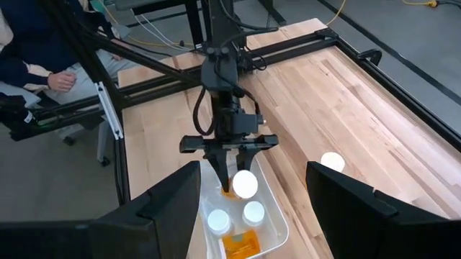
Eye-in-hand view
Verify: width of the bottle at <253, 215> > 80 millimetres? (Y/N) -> N
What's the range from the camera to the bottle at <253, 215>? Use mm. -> 403 millimetres
